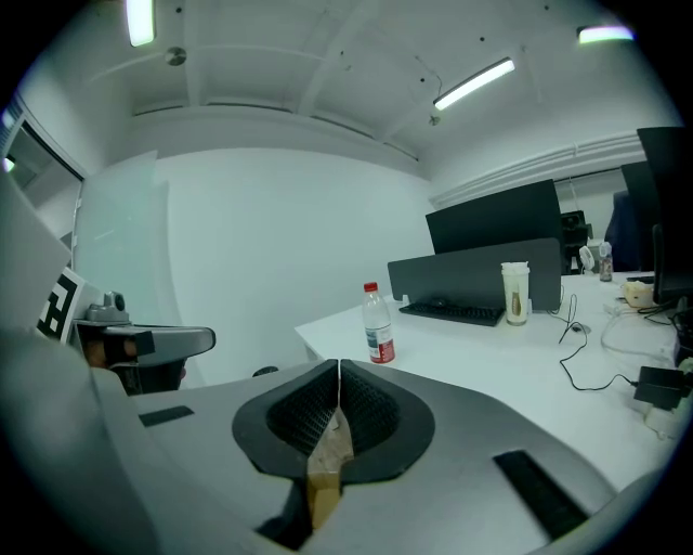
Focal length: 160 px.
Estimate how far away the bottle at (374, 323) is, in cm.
36.1
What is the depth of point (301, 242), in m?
1.589
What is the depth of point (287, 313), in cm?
148.4
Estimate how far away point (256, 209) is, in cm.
138.1
